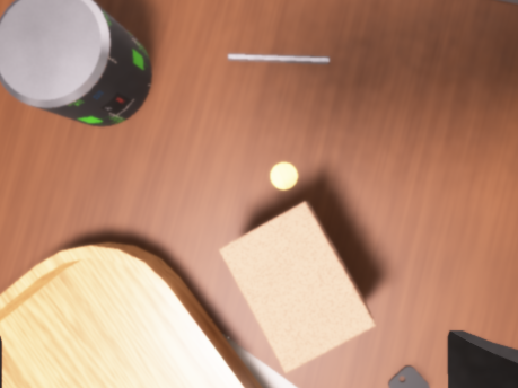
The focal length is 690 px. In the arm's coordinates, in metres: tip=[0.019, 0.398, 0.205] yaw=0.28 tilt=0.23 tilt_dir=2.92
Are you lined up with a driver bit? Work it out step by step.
Driver bit: pixel (279, 59)
Spot straight below the gripper: (286, 268)
Gap right in the image ≈ -0.006 m
Gap up in the image ≈ 0.138 m
Image right, in the arm's axes = (cos(yaw), sin(yaw)) = (cos(0.28), sin(0.28)) = (0.961, 0.276)
Image up, in the arm's axes = (-sin(yaw), cos(yaw)) = (-0.276, 0.961)
Move = gap right × image right + gap up × image up = -0.006 × (0.961, 0.276) + 0.138 × (-0.276, 0.961) = (-0.044, 0.131) m
New position = tip + move = (0.019, 0.398) + (-0.044, 0.131) = (-0.025, 0.529) m
Distance to move = √((-0.044)² + 0.131²) = 0.138 m
Lined up (within 0.02 m)? 0.138 ≥ 0.02, so no
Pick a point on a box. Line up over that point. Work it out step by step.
Box: pixel (297, 287)
Spot straight below the gripper: (286, 268)
Gap right in the image ≈ 0.005 m
Gap up in the image ≈ -0.010 m
Image right, in the arm's axes = (cos(yaw), sin(yaw)) = (cos(0.28), sin(0.28)) = (0.961, 0.276)
Image up, in the arm's axes = (-sin(yaw), cos(yaw)) = (-0.276, 0.961)
Move = gap right × image right + gap up × image up = 0.005 × (0.961, 0.276) + (-0.010) × (-0.276, 0.961) = (0.008, -0.008) m
New position = tip + move = (0.019, 0.398) + (0.008, -0.008) = (0.027, 0.390) m
Distance to move = √(0.008² + (-0.008)²) = 0.011 m
Lined up to begin with (within 0.02 m)? 0.011 < 0.02, so yes
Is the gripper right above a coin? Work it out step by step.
Coin: pixel (283, 176)
Spot straight below the gripper: (286, 268)
Gap right in the image ≈ -0.005 m
Gap up in the image ≈ 0.056 m
Image right, in the arm's axes = (cos(yaw), sin(yaw)) = (cos(0.28), sin(0.28)) = (0.961, 0.276)
Image up, in the arm's axes = (-sin(yaw), cos(yaw)) = (-0.276, 0.961)
Move = gap right × image right + gap up × image up = -0.005 × (0.961, 0.276) + 0.056 × (-0.276, 0.961) = (-0.020, 0.052) m
New position = tip + move = (0.019, 0.398) + (-0.020, 0.052) = (-0.001, 0.450) m
Distance to move = √((-0.020)² + 0.052²) = 0.056 m
Lined up (within 0.02 m)? 0.056 ≥ 0.02, so no
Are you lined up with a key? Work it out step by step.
Key: pixel (409, 384)
Spot straight below the gripper: (286, 268)
Gap right in the image ≈ 0.073 m
Gap up in the image ≈ -0.080 m
Image right, in the arm's axes = (cos(yaw), sin(yaw)) = (cos(0.28), sin(0.28)) = (0.961, 0.276)
Image up, in the arm's axes = (-sin(yaw), cos(yaw)) = (-0.276, 0.961)
Move = gap right × image right + gap up × image up = 0.073 × (0.961, 0.276) + (-0.080) × (-0.276, 0.961) = (0.092, -0.057) m
New position = tip + move = (0.019, 0.398) + (0.092, -0.057) = (0.111, 0.341) m
Distance to move = √(0.092² + (-0.057)²) = 0.108 m
Lined up (within 0.02 m)? 0.108 ≥ 0.02, so no
